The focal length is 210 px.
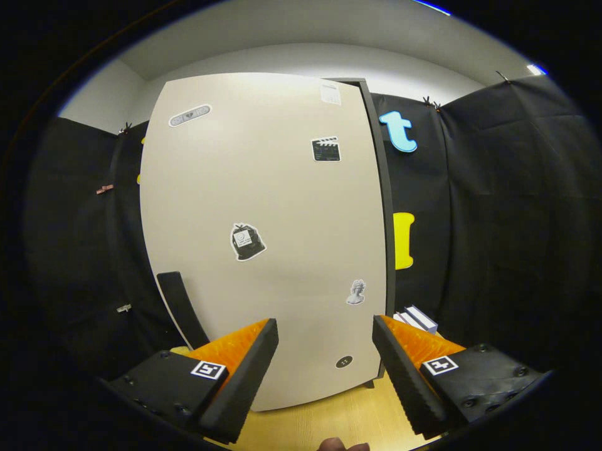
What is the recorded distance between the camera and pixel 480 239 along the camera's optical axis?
0.689 m

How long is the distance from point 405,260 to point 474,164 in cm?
65.7

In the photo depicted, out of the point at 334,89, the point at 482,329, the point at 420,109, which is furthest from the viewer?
the point at 420,109

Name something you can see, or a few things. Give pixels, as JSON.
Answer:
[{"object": "pale wood floor", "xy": [330, 426]}]

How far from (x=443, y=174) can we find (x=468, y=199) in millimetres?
197

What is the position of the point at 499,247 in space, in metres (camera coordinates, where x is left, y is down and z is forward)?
(-0.867, 0.102, 0.581)

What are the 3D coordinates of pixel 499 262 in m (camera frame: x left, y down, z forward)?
(-0.872, 0.181, 0.574)

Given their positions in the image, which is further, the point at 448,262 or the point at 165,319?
the point at 448,262

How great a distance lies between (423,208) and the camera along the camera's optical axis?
83.9 cm

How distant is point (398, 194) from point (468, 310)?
806mm

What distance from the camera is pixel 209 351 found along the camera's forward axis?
0.084m

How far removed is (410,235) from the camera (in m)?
0.846

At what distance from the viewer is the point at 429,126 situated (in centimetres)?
81.0

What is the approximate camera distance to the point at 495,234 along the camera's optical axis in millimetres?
607

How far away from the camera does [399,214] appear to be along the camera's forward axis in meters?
0.835

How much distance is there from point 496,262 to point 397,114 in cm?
94.5

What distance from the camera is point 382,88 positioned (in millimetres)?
801

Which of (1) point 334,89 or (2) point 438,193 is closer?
(1) point 334,89
